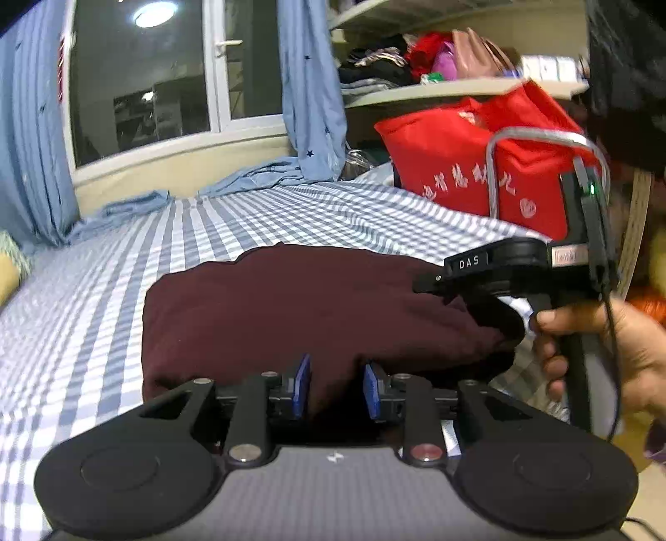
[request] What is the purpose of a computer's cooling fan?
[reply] A cooling fan moves hot air away from the computer's components to prevent them from overheating.
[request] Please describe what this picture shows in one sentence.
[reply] A gripper with black jaws is positioned at a piece of dark maroon fabric lying on a bed, while a person's hand holds a black device at the right.
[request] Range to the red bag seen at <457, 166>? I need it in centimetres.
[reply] Roughly 63.1cm.
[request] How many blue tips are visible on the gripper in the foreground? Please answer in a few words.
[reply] Two blue tips.
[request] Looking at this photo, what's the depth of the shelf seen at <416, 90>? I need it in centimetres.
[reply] That's 95.6cm.
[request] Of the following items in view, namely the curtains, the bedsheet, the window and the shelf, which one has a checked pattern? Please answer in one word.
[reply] Bedsheet
